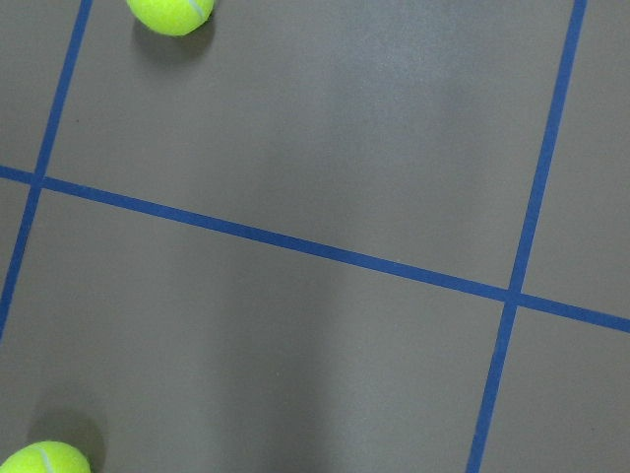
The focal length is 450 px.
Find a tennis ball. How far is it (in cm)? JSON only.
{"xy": [167, 17], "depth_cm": 34.0}
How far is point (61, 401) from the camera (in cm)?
37.7
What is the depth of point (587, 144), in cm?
36.2
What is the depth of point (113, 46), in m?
0.387
